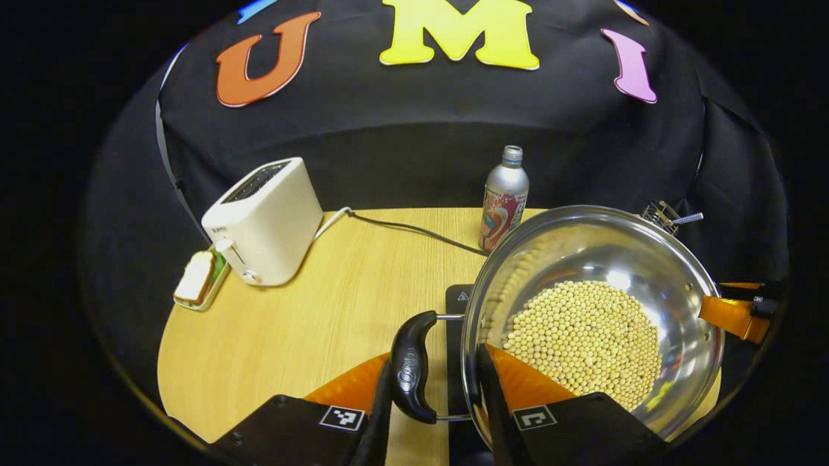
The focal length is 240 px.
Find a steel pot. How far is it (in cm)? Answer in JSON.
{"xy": [627, 247], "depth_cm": 20.8}
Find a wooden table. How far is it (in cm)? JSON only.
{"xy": [305, 322], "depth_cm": 27.9}
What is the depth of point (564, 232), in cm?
20.6
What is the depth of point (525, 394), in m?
0.087
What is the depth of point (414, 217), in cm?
45.2
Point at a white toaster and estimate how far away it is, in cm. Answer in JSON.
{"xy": [264, 211], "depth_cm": 25.4}
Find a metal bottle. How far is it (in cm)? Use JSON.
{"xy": [504, 195], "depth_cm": 29.8}
